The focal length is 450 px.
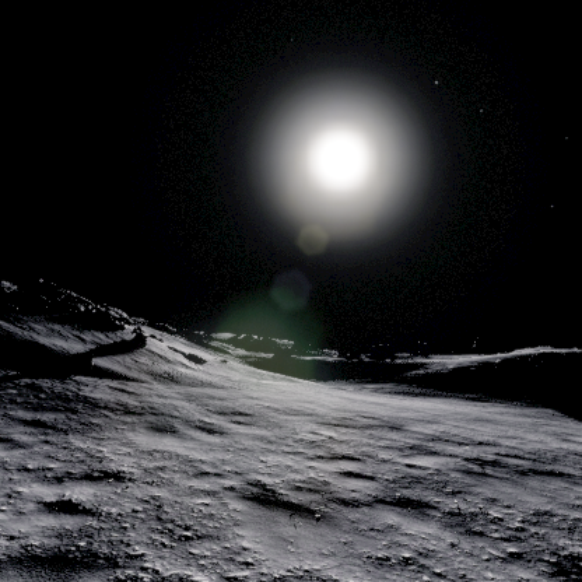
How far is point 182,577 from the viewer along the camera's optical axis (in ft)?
12.9

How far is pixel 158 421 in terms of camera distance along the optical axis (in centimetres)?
975

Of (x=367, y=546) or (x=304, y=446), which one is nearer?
(x=367, y=546)

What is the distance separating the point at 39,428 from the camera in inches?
326

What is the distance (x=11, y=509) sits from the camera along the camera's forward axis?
4864mm

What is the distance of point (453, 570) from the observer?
4502 mm

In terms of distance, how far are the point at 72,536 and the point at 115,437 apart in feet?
13.2

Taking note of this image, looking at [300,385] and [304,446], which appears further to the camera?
[300,385]

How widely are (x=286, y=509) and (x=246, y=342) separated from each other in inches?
2179

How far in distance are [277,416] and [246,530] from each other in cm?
703

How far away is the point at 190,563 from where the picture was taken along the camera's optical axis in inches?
164

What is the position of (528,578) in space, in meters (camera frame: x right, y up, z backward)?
(2.32, -2.81, -4.48)

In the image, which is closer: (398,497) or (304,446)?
(398,497)

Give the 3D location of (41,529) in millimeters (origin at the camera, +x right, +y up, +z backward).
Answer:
(-2379, -2286, -4506)

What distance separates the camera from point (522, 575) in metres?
4.53

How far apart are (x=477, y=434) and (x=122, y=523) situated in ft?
31.3

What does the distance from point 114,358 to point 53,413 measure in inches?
305

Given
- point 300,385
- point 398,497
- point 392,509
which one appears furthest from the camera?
point 300,385

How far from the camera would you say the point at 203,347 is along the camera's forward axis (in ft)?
106

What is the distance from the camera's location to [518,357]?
2681cm

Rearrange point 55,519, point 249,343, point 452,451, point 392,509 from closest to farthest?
point 55,519
point 392,509
point 452,451
point 249,343

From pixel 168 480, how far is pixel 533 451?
26.8ft

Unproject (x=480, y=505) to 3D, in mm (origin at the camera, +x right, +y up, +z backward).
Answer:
(2660, -3015, -6384)
